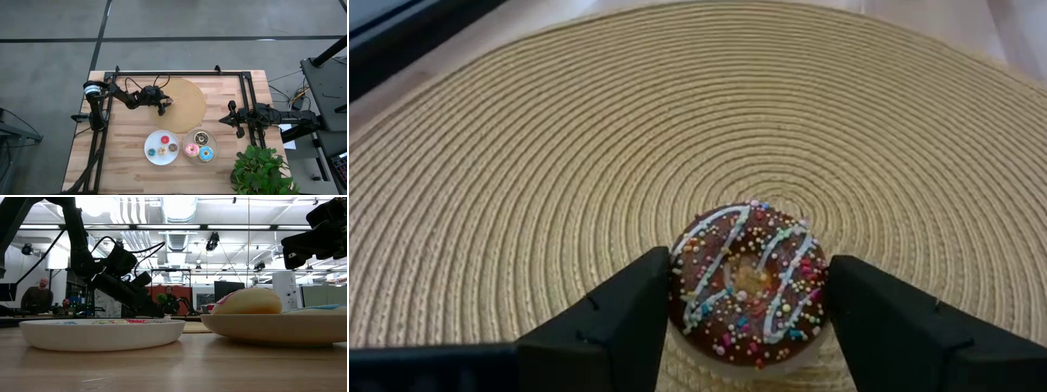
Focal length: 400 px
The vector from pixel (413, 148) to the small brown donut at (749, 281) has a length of 158 mm.
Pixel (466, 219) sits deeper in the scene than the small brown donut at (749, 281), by 46 mm.
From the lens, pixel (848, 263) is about 94 mm away.
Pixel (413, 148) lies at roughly 174 mm from the camera.
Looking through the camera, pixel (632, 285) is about 81 mm away.
